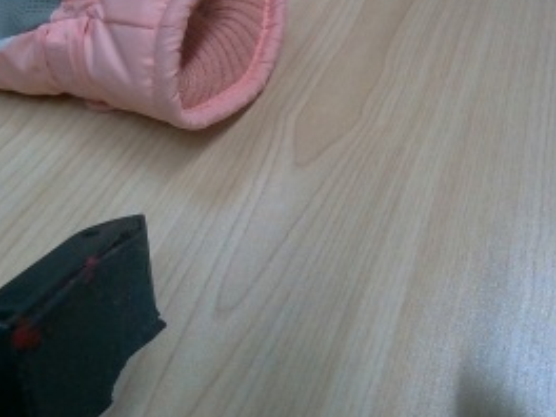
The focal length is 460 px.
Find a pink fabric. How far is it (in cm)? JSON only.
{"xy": [159, 43], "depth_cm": 13.9}
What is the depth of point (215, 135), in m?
0.171
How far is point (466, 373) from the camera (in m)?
0.117
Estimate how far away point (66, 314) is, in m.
0.066
